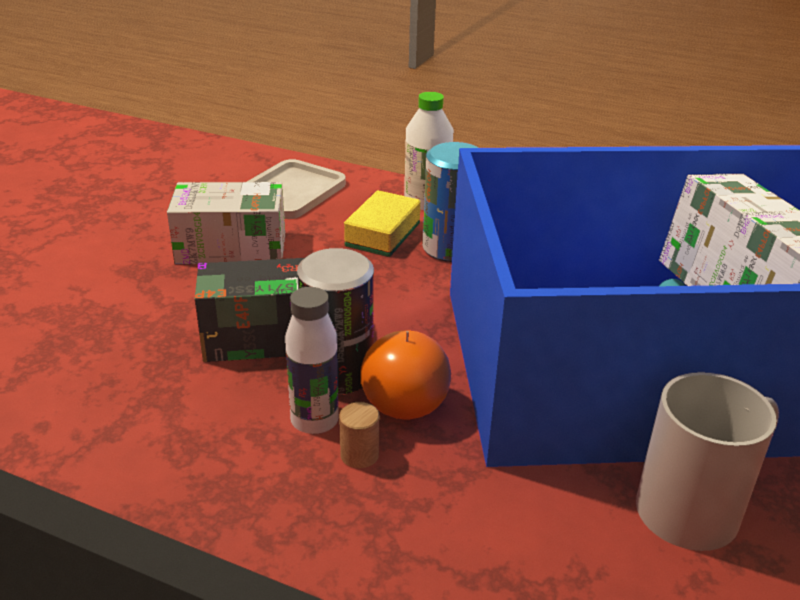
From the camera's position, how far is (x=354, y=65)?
352.9cm

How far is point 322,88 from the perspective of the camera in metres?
3.300

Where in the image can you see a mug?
(698, 469)

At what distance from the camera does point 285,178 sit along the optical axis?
1.148 metres

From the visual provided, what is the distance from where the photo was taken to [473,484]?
0.697 metres

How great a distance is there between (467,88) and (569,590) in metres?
2.912

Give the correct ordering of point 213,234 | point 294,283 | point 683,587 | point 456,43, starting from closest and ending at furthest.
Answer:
point 683,587 < point 294,283 < point 213,234 < point 456,43

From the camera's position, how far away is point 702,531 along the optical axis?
63.5 centimetres

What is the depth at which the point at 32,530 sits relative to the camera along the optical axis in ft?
1.228

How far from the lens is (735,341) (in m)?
0.657

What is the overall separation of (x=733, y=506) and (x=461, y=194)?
14.59 inches

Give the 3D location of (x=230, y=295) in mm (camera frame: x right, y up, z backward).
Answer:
(-155, 4, -786)

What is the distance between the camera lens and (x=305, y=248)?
1003 mm

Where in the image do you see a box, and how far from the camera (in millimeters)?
[226, 222], 941 millimeters

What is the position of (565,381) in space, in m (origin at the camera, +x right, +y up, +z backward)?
(0.129, -0.063, -0.668)

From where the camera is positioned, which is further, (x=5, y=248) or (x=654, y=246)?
(x=5, y=248)

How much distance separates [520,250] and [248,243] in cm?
30.1

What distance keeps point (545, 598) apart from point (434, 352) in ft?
0.724

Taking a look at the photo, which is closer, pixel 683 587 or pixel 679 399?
pixel 683 587
